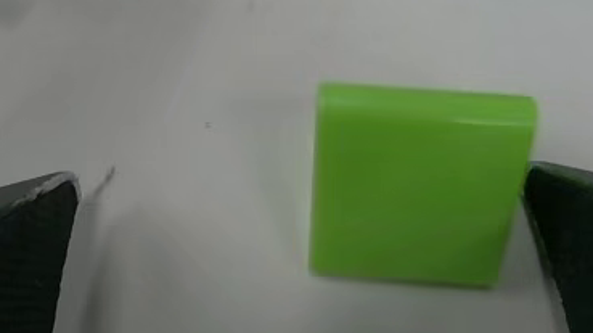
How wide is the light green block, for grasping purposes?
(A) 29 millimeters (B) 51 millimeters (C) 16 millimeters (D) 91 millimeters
A
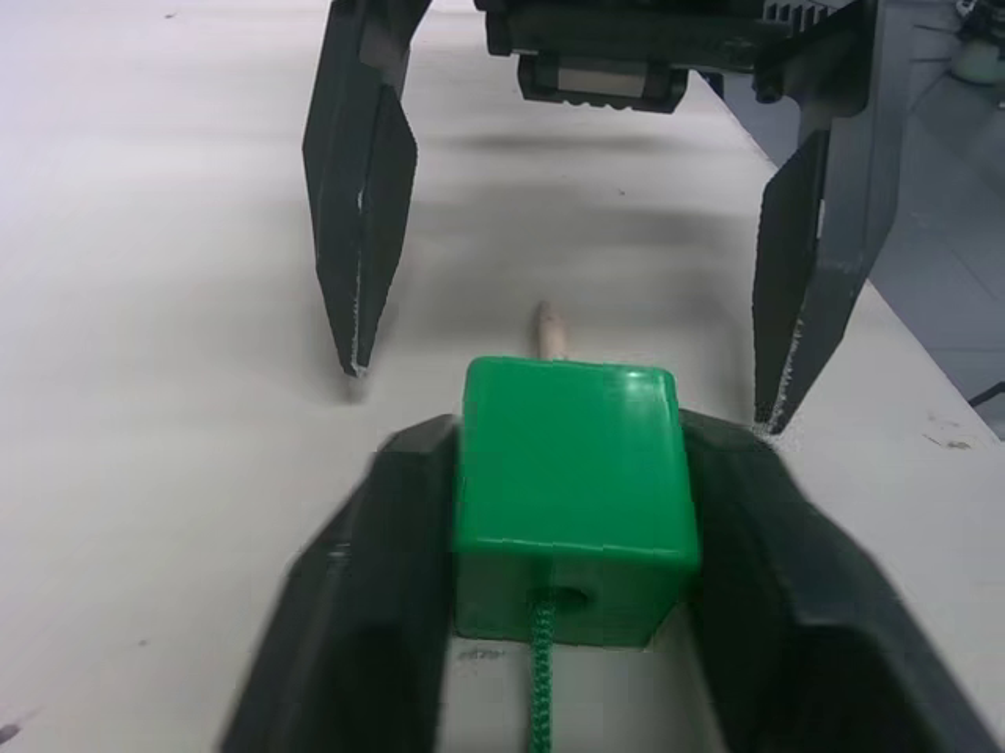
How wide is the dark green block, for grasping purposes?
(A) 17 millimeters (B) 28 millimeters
B
